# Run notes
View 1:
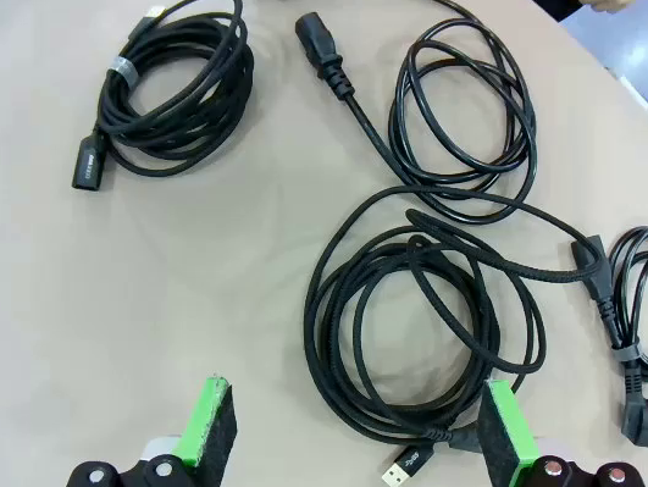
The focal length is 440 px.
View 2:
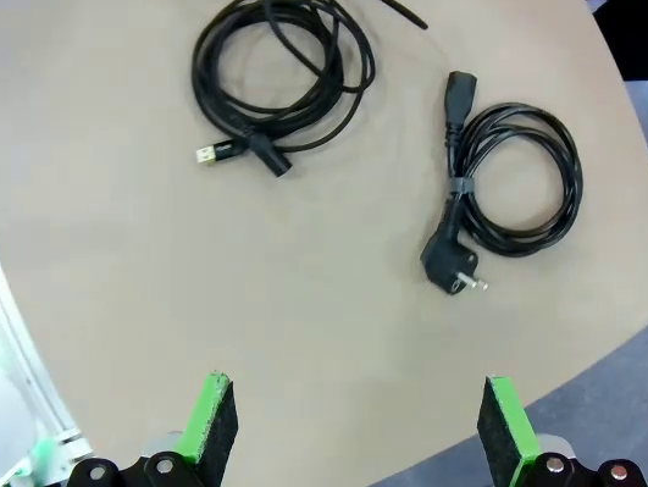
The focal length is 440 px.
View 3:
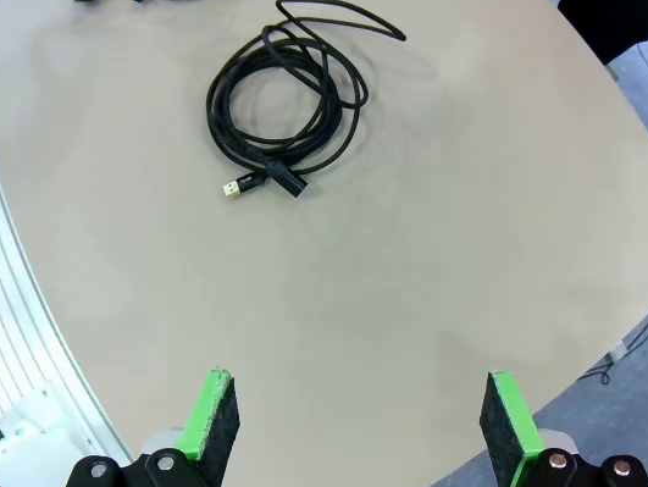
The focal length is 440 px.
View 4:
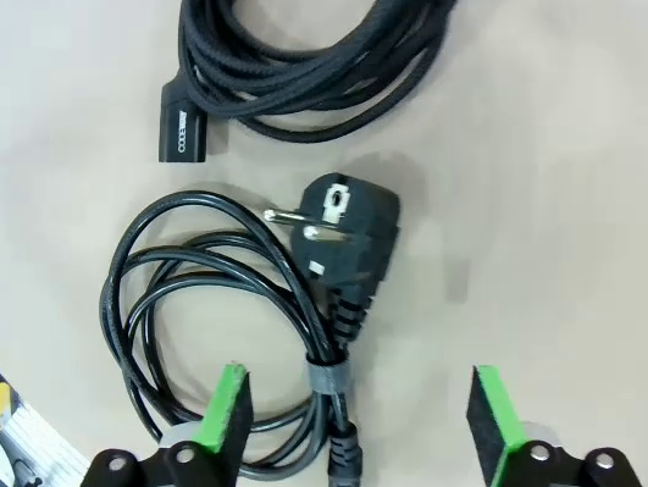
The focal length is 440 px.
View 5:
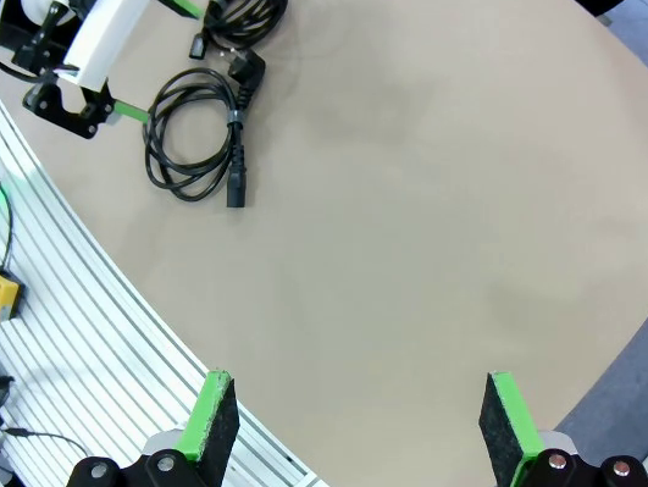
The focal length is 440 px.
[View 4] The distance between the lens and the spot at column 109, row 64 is 16.9 centimetres.
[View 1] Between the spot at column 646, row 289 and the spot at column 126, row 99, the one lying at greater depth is the spot at column 646, row 289.
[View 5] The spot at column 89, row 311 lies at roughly 63.1 centimetres from the camera.
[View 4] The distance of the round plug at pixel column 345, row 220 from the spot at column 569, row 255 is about 9.0 centimetres.
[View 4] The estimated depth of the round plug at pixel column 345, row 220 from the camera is 13.8 centimetres.
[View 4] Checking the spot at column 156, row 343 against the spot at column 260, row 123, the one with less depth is the spot at column 260, row 123.
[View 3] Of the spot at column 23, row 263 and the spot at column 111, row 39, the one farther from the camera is the spot at column 23, row 263.
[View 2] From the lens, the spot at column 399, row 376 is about 34.7 centimetres away.
